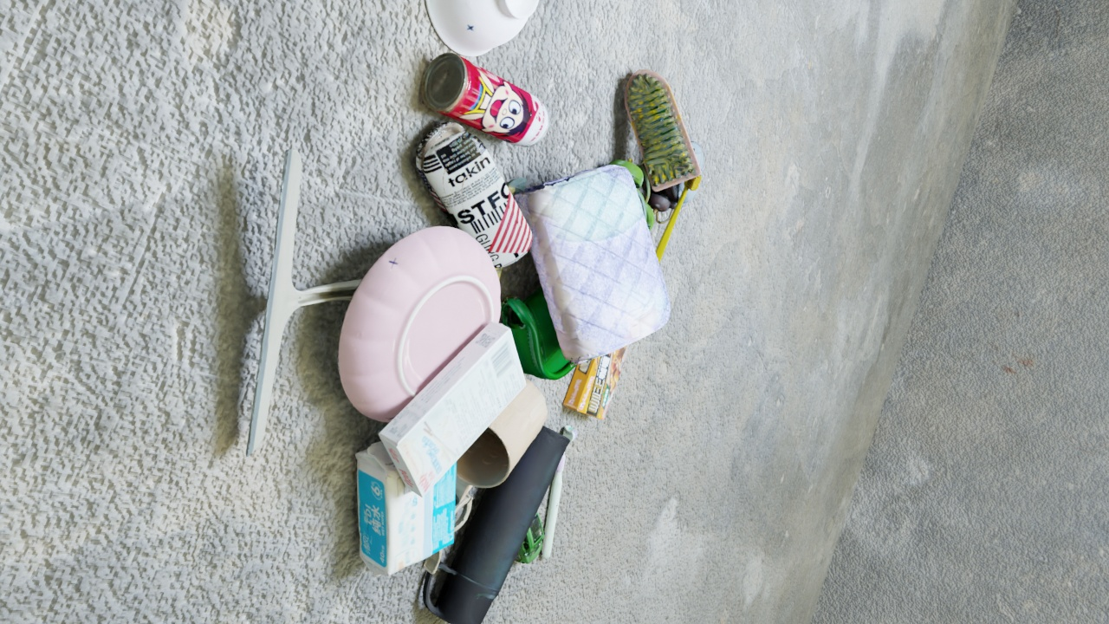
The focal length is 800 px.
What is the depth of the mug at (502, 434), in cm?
85.6
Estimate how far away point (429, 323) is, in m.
0.710
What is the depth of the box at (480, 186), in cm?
77.8
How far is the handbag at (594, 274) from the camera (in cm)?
86.2
